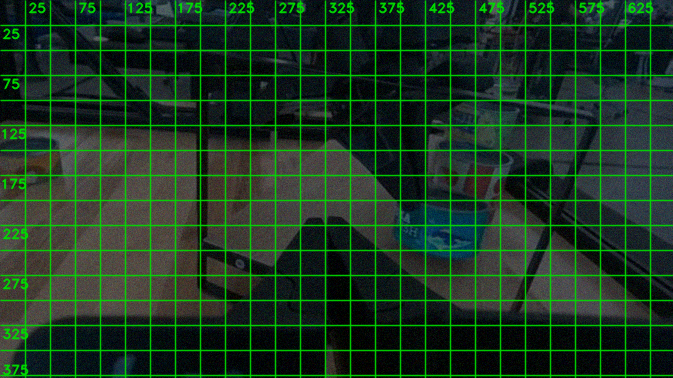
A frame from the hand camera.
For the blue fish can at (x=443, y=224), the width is six centimetres.
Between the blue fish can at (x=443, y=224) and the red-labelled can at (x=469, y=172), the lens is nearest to the blue fish can.
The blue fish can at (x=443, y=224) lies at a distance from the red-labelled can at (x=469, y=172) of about seven centimetres.
